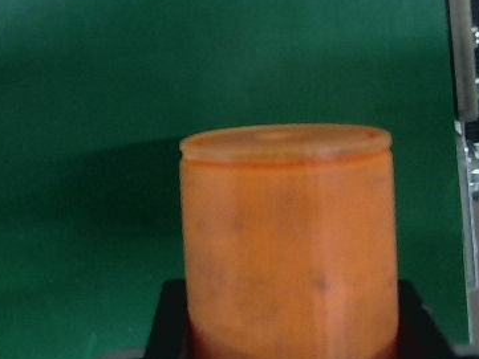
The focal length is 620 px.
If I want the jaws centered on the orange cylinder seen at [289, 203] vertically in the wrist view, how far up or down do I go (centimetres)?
up: 4.1
